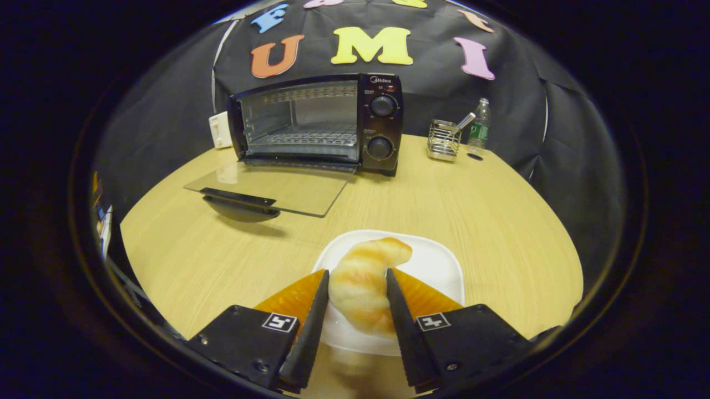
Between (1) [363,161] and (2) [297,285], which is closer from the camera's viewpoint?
(2) [297,285]

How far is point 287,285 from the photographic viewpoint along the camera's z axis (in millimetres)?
145

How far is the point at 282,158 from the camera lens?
0.342 meters

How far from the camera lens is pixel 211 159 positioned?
42.5 centimetres

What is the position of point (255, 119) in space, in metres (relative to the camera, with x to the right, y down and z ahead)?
(-0.241, -0.227, 0.329)

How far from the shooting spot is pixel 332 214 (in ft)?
0.764

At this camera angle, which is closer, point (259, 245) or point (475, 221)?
point (259, 245)

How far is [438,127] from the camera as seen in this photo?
1.218 ft

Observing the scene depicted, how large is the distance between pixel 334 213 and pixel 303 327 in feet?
0.594

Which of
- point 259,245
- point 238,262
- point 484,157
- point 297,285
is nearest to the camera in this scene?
point 297,285

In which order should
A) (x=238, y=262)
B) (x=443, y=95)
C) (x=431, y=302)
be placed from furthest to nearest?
(x=443, y=95), (x=238, y=262), (x=431, y=302)

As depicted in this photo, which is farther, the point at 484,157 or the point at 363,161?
the point at 484,157

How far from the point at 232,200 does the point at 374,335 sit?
0.219 metres

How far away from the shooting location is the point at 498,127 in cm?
54.6

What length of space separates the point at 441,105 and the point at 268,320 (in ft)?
2.779

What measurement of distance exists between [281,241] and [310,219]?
0.051m

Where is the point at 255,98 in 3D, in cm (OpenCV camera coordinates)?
(-22.9, -26.8, 28.6)

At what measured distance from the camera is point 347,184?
0.298 meters

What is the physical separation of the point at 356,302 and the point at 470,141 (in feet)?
1.991

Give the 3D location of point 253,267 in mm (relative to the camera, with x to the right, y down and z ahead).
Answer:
(-112, 79, 157)

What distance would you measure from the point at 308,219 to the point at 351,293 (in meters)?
0.139

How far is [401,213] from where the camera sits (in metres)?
0.234

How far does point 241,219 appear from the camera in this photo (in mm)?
214
